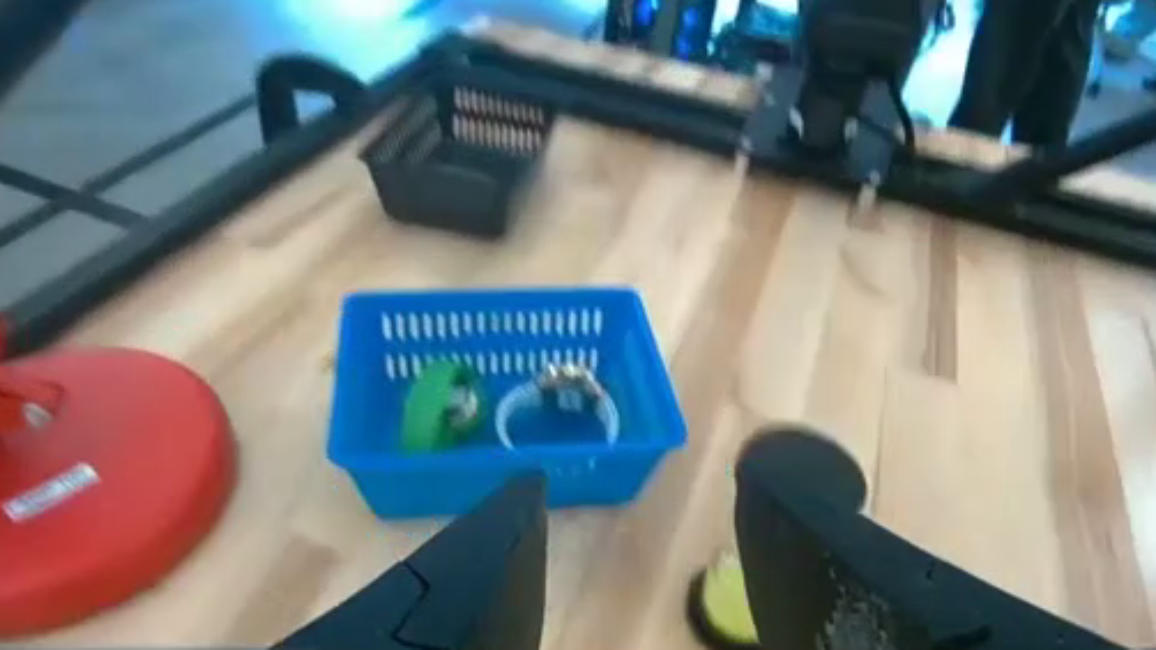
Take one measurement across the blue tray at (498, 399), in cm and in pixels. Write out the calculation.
True size: about 15.3 cm
Edge pixels: (329, 406), (674, 399)
Size in pixels = sqrt((674 - 329)^2 + (406 - 399)^2) = 345 px
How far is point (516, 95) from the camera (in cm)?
60.0
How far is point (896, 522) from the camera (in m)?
0.38
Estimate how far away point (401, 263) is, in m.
0.50
